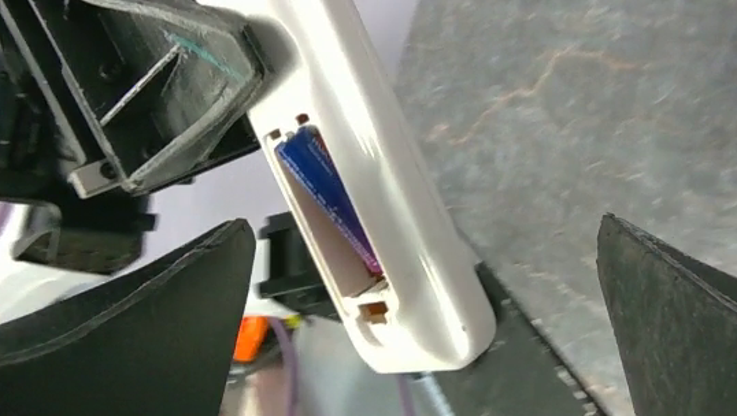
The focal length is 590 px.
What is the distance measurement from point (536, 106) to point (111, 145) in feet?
1.025

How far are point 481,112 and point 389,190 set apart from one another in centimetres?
36.9

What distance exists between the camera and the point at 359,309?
16.4 cm

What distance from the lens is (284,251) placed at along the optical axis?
0.458m

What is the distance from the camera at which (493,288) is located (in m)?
0.450

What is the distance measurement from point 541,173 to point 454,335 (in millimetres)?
289

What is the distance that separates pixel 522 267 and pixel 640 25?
0.605 ft

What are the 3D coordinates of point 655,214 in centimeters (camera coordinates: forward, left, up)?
(31.6, -16.0, -0.4)

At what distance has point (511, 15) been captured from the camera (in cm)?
46.7

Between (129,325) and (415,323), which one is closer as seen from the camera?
(129,325)

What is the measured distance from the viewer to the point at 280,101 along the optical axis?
0.516 feet

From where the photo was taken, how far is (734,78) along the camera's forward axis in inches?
10.88

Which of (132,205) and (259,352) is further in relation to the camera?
(259,352)

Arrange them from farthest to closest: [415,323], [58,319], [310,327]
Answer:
[310,327] → [415,323] → [58,319]

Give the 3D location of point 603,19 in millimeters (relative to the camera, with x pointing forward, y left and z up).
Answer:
(367, -154, 124)

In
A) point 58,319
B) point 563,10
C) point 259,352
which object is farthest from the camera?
point 259,352

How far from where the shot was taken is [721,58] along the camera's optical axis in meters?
0.284

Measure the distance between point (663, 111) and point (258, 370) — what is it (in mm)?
746

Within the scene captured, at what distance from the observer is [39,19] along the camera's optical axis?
0.685ft

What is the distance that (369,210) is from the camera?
0.148 m

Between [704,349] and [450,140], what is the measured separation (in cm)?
46.1

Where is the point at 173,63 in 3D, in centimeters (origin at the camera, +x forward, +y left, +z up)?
(17.3, 5.5, 4.2)

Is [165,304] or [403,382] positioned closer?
[165,304]
